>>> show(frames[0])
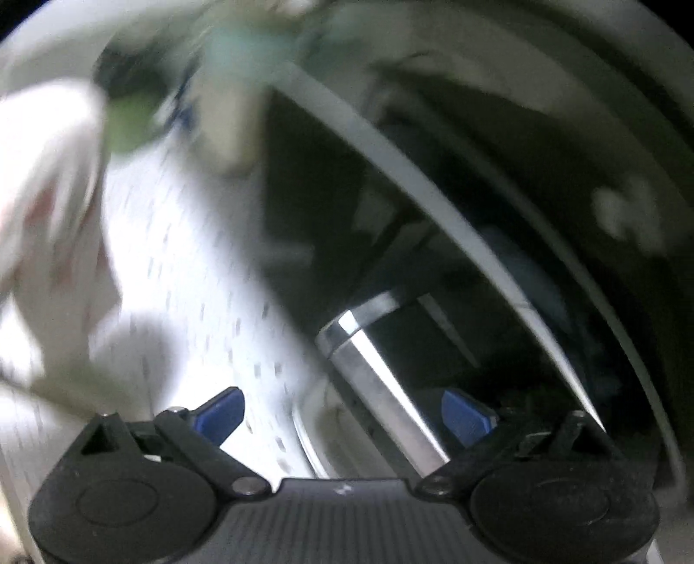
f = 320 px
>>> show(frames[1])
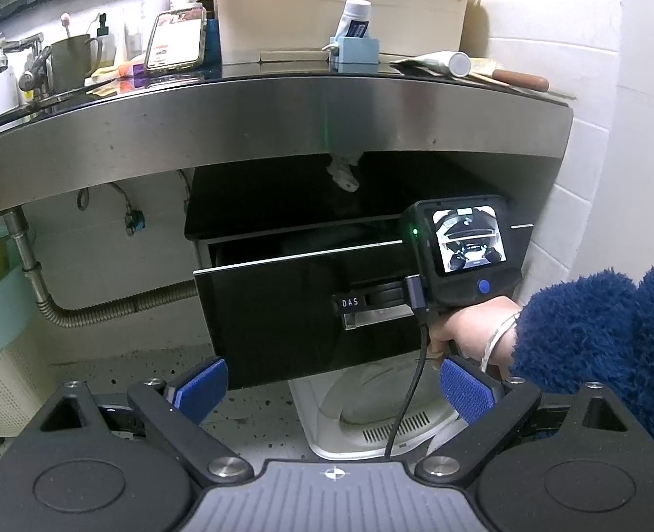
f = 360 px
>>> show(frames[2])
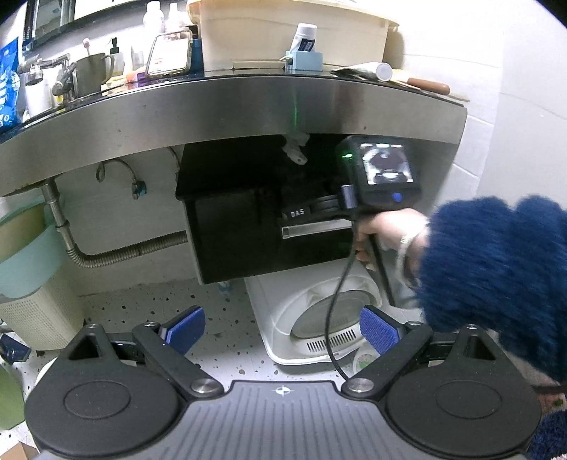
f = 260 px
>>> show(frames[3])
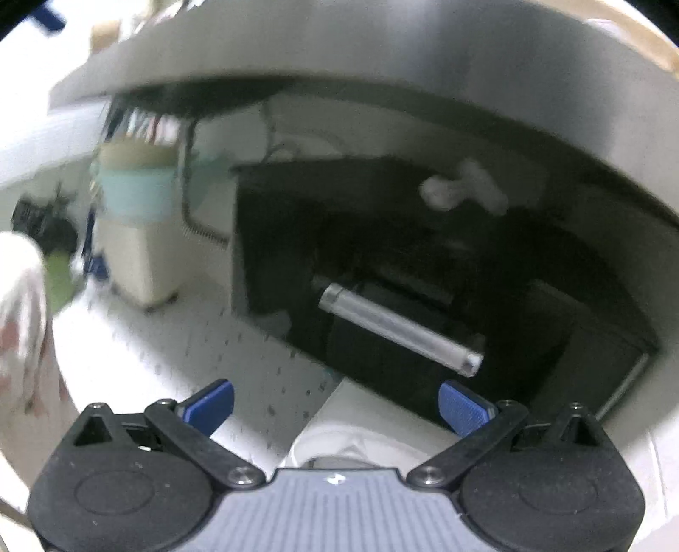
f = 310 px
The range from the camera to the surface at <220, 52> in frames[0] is 44.8 centimeters.
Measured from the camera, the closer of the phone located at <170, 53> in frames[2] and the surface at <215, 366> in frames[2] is the phone located at <170, 53> in frames[2].
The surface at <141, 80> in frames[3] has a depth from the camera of 17.2 centimeters.
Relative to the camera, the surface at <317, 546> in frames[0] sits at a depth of 4.3 centimeters.
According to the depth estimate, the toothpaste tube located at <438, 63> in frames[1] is 35.5 centimeters from the camera.
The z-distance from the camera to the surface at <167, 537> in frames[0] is 4.0 centimeters.
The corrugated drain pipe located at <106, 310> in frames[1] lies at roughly 64.4 centimeters from the camera.
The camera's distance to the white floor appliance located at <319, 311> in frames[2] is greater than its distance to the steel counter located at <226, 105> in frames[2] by 36.6 centimeters.
